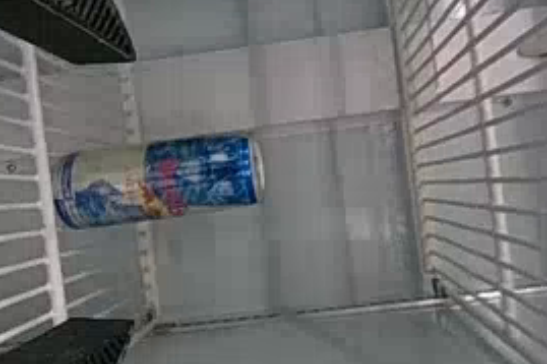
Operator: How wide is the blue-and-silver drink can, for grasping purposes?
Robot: Approximately 5.0 centimeters
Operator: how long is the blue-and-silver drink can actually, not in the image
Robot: Approximately 13.4 centimeters
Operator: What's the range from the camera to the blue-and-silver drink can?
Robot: Approximately 27.7 centimeters
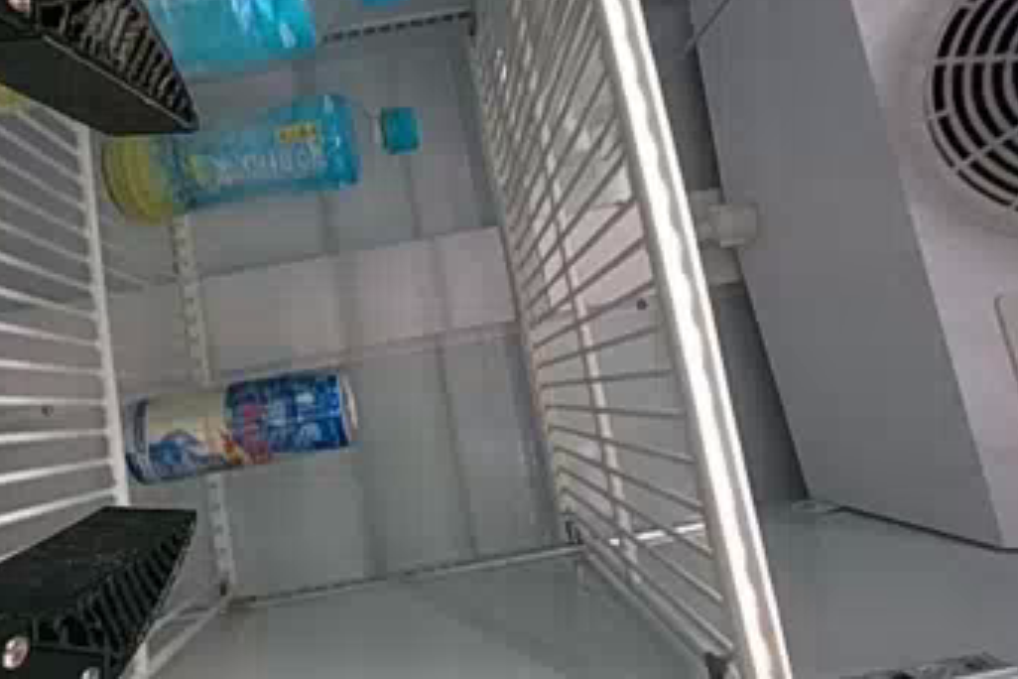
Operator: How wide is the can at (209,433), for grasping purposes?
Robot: Approximately 4.8 centimeters
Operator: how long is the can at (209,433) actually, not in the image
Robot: Approximately 13.3 centimeters
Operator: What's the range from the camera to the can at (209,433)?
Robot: Approximately 37.5 centimeters
